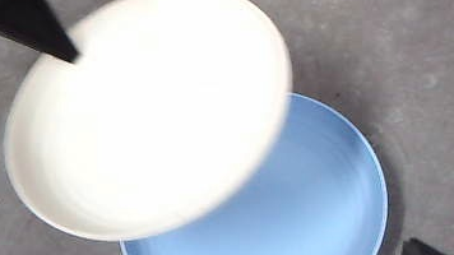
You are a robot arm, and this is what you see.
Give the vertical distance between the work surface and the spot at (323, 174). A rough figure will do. It's 0.00 meters up.
